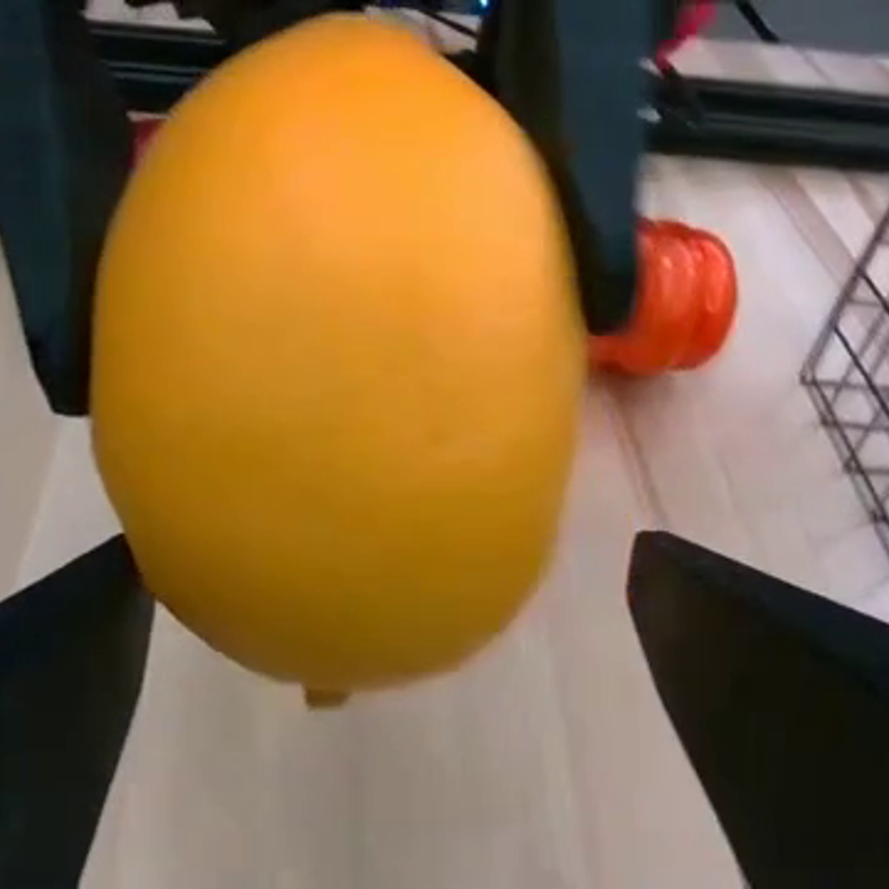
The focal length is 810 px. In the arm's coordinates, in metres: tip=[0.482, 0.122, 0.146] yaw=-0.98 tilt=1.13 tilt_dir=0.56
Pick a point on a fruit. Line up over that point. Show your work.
Fruit: at (337, 391)
Going straight down, the gripper lands at: (415, 576)
Gap right in the image ~ -0.014 m
Gap up in the image ~ -0.011 m, after correcting for the viewing angle (in raw pixels, the point is above the landing spot)
Image right, in the arm's axes = (cos(yaw), sin(yaw)) = (cos(-0.98), sin(-0.98)) = (0.557, -0.830)
Image up, in the arm's axes = (-sin(yaw), cos(yaw)) = (0.830, 0.557)
Move = gap right * image right + gap up * image up = -0.014 * (0.557, -0.830) + (-0.011) * (0.830, 0.557) = (-0.017, 0.005) m
Target = tip + move = (0.482, 0.122) + (-0.017, 0.005) = (0.465, 0.127) m
Length of the move = sqrt((-0.017)**2 + 0.005**2) = 0.018 m
Lined up before the move (within 0.02 m)? 0.018 < 0.02, so yes
